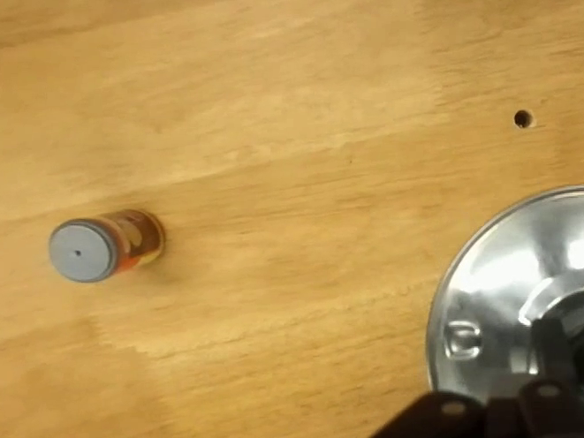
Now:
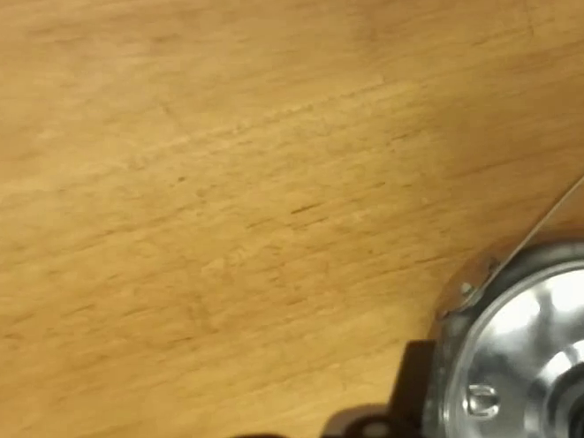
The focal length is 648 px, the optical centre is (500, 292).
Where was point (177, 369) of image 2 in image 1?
hidden
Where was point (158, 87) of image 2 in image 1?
[421, 240]
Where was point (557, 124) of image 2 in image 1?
out of view
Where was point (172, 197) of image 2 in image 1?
[423, 315]
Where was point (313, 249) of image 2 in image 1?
hidden
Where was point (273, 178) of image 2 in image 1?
hidden
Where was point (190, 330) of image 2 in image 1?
hidden
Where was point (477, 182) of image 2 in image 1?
out of view
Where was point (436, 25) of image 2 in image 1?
out of view
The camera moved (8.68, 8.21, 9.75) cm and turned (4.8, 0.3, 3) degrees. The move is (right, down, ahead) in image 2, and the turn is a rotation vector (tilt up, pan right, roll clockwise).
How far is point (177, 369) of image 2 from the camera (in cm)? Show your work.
In image 1: hidden, so can't triangulate
Estimated depth ≈ 26.8 cm
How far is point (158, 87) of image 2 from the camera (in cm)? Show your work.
In image 1: (421, 240)
Lens distortion: small
Without the rotation = (421, 240) rotated by (-4.8, -0.3, -3) degrees = (417, 299)
Parallax in x = 417 − 158 = 259 px
Pixels from centre = 417 − 500 = -83 px
Depth = (focal length × move right − pixels from centre × move ahead) / parallax = (648 × 8.68 − (-83) × 9.75) / 259 = (5624.64 − (-809.25)) / 259 = 6433.89 / 259 = 24.8 cm
